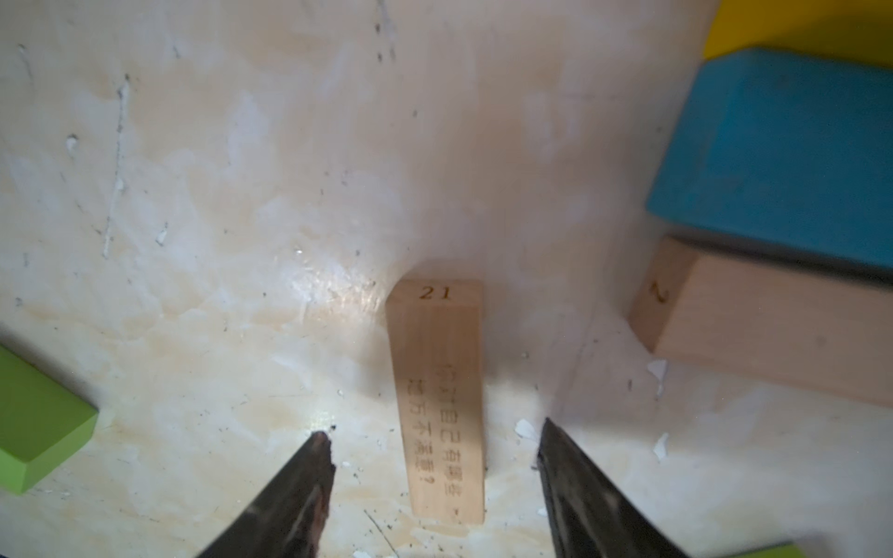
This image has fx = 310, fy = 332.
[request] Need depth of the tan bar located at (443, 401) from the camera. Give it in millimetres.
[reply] 89 millimetres
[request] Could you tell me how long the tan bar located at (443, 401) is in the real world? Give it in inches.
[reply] 3.1 inches
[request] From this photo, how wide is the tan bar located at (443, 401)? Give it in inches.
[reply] 1.0 inches
